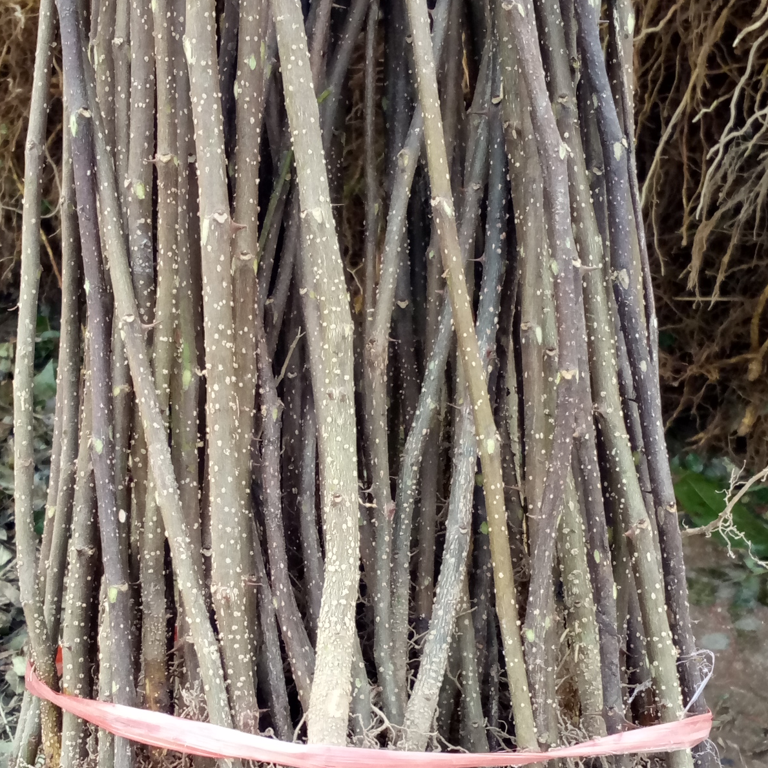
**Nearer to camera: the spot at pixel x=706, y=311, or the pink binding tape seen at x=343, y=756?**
It's the pink binding tape seen at x=343, y=756.

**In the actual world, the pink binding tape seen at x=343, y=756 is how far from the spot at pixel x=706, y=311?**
0.783 meters or so.

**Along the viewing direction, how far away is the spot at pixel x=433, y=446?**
The camera is 0.568 meters from the spot at pixel x=433, y=446.

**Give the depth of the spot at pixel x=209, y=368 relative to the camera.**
The depth is 0.526 meters.

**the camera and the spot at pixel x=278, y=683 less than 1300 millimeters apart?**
yes

